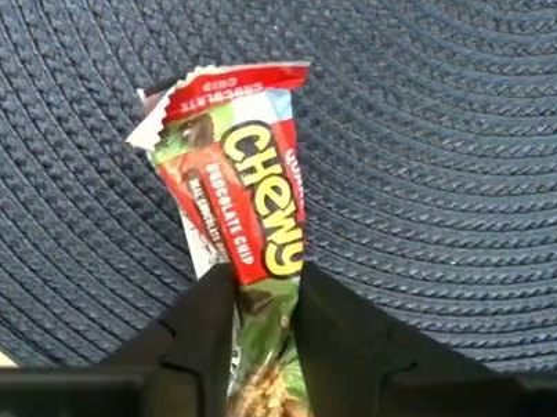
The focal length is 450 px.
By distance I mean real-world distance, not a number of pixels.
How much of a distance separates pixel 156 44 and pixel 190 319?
7.0 centimetres

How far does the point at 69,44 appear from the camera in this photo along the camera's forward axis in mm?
104

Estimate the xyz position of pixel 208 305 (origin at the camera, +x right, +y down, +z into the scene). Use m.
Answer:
(-0.013, 0.017, 0.079)

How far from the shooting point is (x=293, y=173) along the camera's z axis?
9.4cm

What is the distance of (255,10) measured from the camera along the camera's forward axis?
0.111 metres

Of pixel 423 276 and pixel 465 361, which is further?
pixel 423 276

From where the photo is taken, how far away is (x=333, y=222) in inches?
4.92

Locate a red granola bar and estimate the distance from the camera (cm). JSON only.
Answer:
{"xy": [242, 196], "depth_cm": 9.1}

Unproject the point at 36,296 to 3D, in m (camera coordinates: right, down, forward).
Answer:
(-0.065, 0.024, 0.113)

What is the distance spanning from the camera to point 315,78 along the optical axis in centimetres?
11.7

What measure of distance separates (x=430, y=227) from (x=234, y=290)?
2.50 inches

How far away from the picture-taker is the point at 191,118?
0.091 m

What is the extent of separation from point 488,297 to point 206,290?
0.300 feet

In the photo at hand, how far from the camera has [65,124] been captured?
4.22 inches

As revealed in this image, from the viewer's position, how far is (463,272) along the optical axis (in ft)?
0.444

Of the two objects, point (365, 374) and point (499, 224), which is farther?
point (499, 224)

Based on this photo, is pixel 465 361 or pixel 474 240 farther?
pixel 474 240

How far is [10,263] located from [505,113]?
13.9 centimetres
